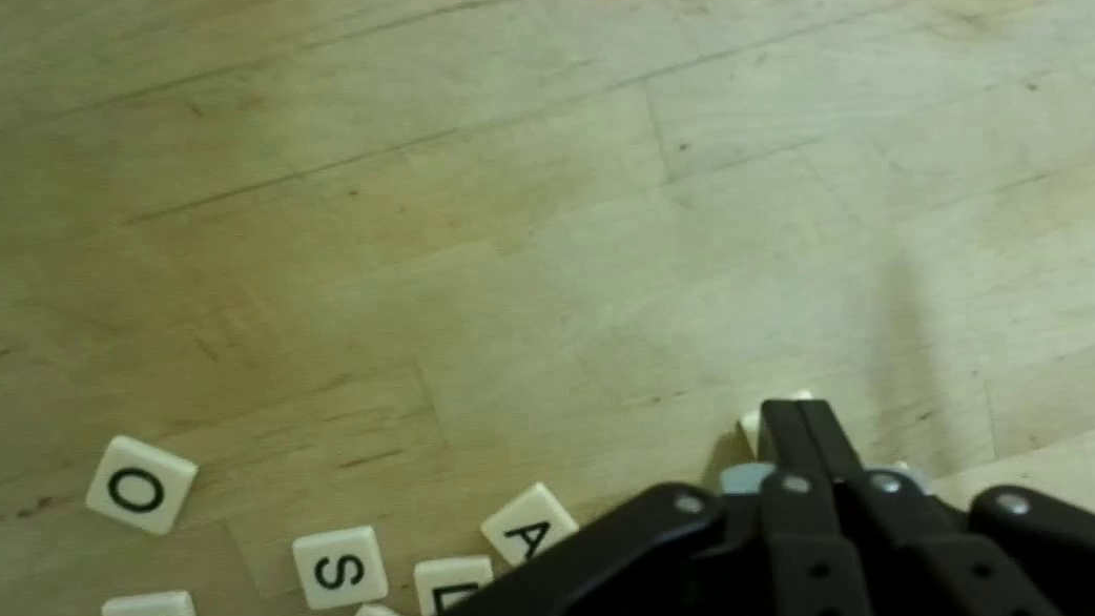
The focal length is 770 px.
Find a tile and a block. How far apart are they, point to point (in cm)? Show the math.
Tile: pixel (339, 567), depth ≈ 18.6 cm
Block: pixel (144, 477), depth ≈ 17.5 cm
Offset across the image ≈ 4.6 cm
Depth offset = 18.6 − 17.5 = 1.1 cm
Distance = √(offset across the image² + depth offset²) = √(4.6² + 1.1²) = 4.7 cm
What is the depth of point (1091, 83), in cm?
18.2
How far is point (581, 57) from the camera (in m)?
0.167
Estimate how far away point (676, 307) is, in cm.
18.4
